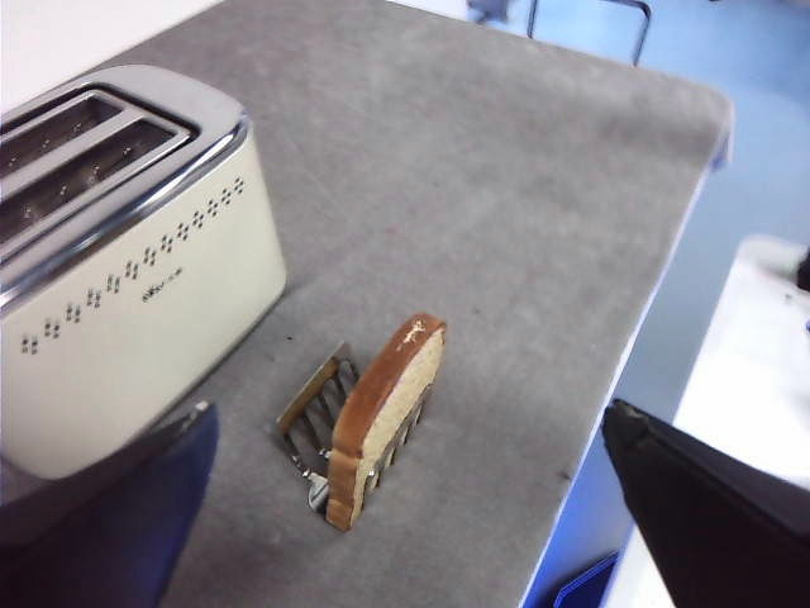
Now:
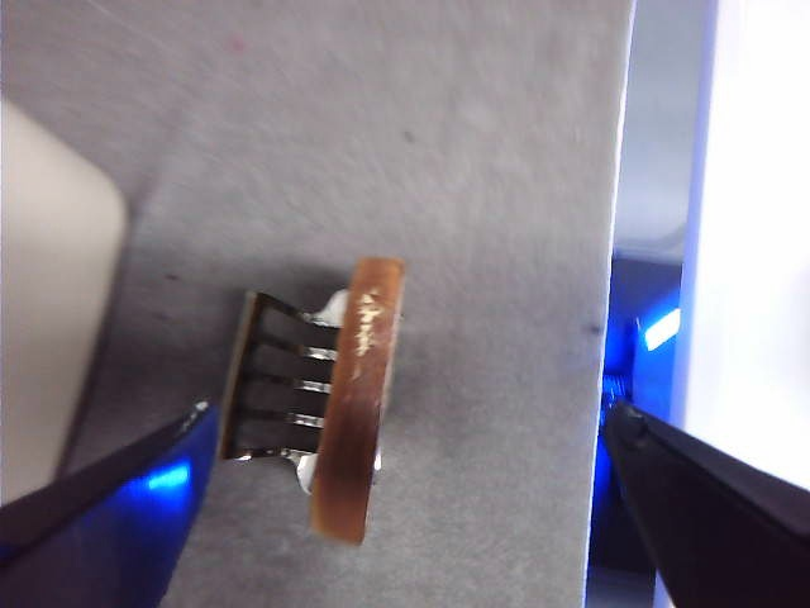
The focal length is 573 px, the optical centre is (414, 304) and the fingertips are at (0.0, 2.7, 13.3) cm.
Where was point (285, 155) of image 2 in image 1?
[393, 295]
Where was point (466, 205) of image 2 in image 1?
[499, 363]
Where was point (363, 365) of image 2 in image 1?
[394, 356]
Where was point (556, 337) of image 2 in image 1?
[534, 470]
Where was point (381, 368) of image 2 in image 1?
[401, 365]
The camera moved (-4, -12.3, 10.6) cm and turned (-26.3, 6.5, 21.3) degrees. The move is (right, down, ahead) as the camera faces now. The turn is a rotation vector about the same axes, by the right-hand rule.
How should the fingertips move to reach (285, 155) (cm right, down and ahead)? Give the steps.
In image 1: (393, 295)
Lens distortion: small
Corrected for the turn = (393, 295) rotated by (26.3, -6.5, -21.3) degrees = (266, 38)
Disparity in y = 38 - 155 = -117 px
Pixels from centre = 38 - 304 = -266 px
Depth = (focal length * move down - pixels from centre * move ahead) / disparity = (573 * (-12.3) - (-266) * 10.6) / (-117) = (-7047.9 - (-2819.6)) / (-117) = -4228.3 / (-117) = 36.1 cm
Right of the camera = (x - centre x) * depth / focal length = (285 - 414) * 36.1 / 573 = -8.1 cm
Down from the camera = (y - centre y) * depth / focal length = (155 - 304) * 36.1 / 573 = -9.4 cm
From the fingertips = (right, down, depth) - fingertips = (-8.1, -9.4, 36.1) - (0.0, 2.7, 13.3) = (-8.1, -12.1, 22.8) cm
Is that point where the fingertips would close? no
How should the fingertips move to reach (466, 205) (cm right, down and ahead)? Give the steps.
In image 1: (499, 363)
Lens distortion: small
Corrected for the turn = (499, 363) rotated by (26.3, -6.5, -21.3) degrees = (403, 72)
Disparity in y = 72 - 205 = -133 px
Pixels from centre = 72 - 304 = -232 px
Depth = (focal length * move down - pixels from centre * move ahead) / disparity = (573 * (-12.3) - (-232) * 10.6) / (-133) = (-7047.9 - (-2459.2)) / (-133) = -4588.7 / (-133) = 34.5 cm
Right of the camera = (x - centre x) * depth / focal length = (466 - 414) * 34.5 / 573 = 3.1 cm
Down from the camera = (y - centre y) * depth / focal length = (205 - 304) * 34.5 / 573 = -6.0 cm
From the fingertips = (right, down, depth) - fingertips = (3.1, -6.0, 34.5) - (0.0, 2.7, 13.3) = (3.1, -8.7, 21.2) cm
Is that point where the fingertips would close? no
